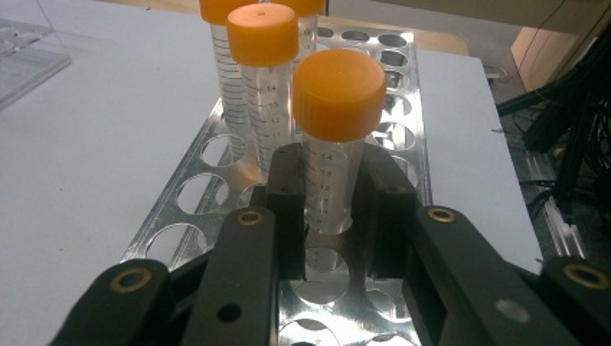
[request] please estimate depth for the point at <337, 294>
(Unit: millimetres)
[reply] 85
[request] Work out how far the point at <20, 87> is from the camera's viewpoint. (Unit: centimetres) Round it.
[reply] 26
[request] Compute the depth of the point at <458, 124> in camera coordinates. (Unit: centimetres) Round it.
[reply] 27
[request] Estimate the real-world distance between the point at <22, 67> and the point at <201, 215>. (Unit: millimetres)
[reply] 287
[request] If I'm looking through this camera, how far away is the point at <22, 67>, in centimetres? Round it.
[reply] 27
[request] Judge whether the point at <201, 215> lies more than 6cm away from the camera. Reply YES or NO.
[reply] YES
